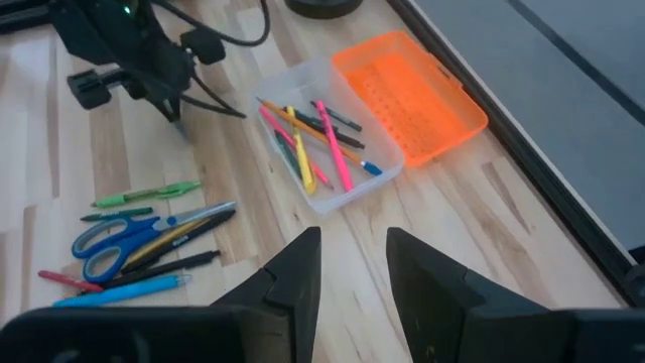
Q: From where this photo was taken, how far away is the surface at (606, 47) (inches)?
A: The surface at (606, 47) is at a depth of 69.6 in.
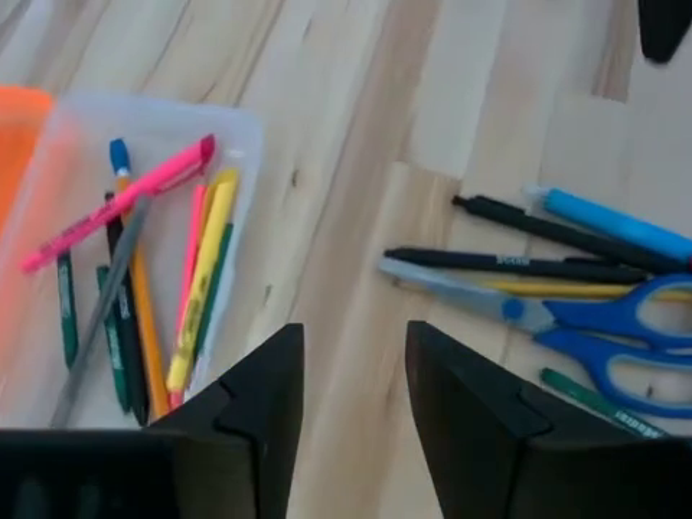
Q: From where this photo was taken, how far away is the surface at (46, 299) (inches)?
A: The surface at (46, 299) is at a depth of 10.7 in.
